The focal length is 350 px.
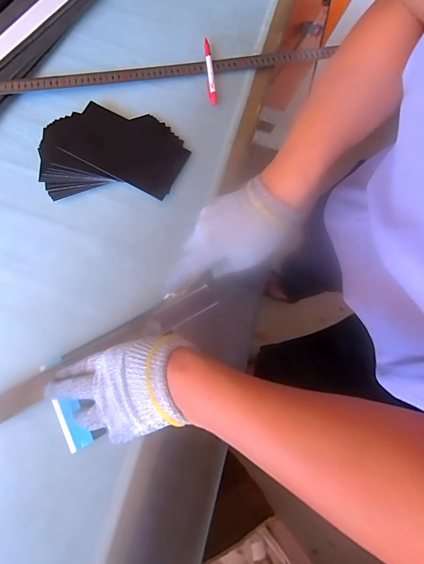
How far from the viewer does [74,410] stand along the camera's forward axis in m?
0.407

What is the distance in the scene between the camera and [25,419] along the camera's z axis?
1.361ft

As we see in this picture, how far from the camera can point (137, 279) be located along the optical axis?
44.8 cm

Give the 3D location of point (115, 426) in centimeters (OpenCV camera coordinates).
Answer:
(-10.0, 13.4, 36.7)

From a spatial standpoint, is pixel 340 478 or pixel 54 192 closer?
pixel 340 478

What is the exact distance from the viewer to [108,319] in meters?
0.436

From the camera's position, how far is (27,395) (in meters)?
0.402

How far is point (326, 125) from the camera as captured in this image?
334 millimetres

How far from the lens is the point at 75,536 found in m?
0.398

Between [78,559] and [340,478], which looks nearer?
[340,478]

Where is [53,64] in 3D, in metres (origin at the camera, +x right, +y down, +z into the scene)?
(-0.263, -0.361, 0.473)

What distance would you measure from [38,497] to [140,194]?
14.50 inches

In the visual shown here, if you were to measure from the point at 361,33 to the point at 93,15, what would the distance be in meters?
0.468

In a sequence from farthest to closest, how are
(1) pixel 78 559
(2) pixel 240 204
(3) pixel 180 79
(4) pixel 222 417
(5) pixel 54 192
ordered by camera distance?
(3) pixel 180 79
(5) pixel 54 192
(1) pixel 78 559
(2) pixel 240 204
(4) pixel 222 417

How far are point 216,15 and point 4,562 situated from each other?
84.7 centimetres

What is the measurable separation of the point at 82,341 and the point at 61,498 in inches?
6.15

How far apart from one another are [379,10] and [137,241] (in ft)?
1.178

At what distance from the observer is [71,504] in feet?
1.329

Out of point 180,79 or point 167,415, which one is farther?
point 180,79

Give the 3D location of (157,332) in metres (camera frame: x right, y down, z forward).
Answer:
(-0.072, 0.054, 0.437)

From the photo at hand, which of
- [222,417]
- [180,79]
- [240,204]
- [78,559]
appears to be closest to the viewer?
[222,417]

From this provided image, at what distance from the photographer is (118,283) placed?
44.5 cm

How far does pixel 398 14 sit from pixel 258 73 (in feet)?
0.977
